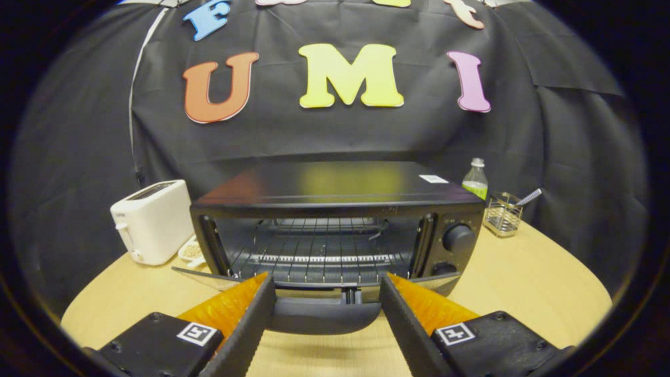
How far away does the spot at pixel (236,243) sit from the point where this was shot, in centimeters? Approx. 29.5 cm.
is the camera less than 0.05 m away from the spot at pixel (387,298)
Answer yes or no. No.
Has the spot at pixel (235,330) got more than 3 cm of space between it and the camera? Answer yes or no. Yes.
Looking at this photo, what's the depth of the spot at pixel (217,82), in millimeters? Approx. 639 mm.
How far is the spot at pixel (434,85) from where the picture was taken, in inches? Approx. 26.0 in.
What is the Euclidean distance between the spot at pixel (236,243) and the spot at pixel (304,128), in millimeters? Approx. 512 mm.
